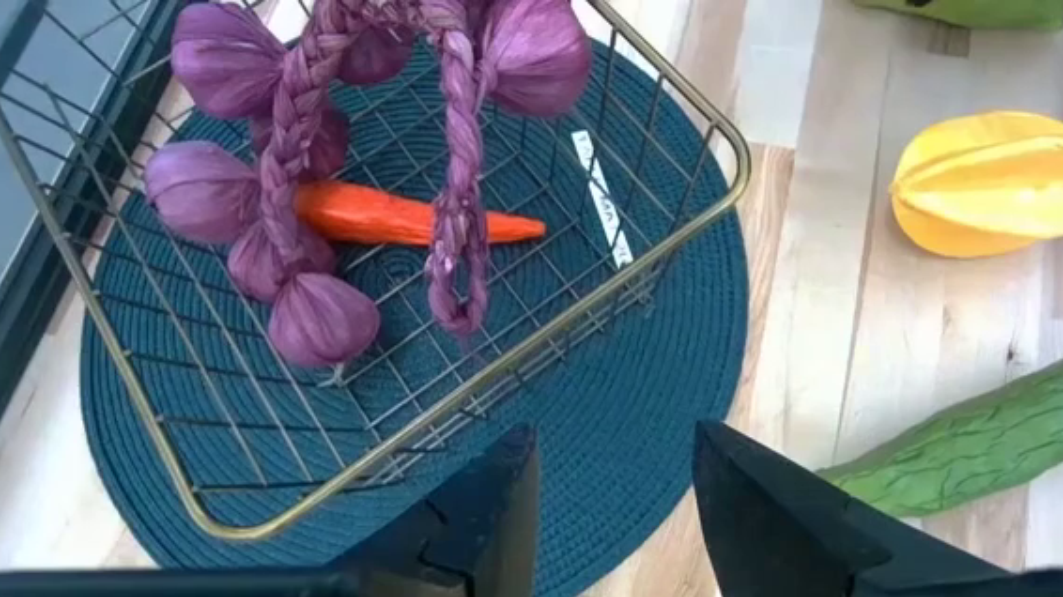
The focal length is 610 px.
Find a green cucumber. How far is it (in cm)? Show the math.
Location: (1028, 425)
Opposite edges: (975, 398), (1014, 486)
Size in pixels = √((1014 - 975)² + (486 - 398)²) = 96 px
Actual size ≈ 4.0 cm
Depth = focal length · actual size / size in pixels = 610 · 4.0 / 96 = 25.4 cm
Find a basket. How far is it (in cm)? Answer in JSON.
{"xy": [92, 153], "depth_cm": 36.9}
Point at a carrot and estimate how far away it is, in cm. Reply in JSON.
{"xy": [352, 213], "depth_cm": 32.8}
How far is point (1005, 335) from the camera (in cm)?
30.9
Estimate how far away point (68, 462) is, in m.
0.332
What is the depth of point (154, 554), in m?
0.312
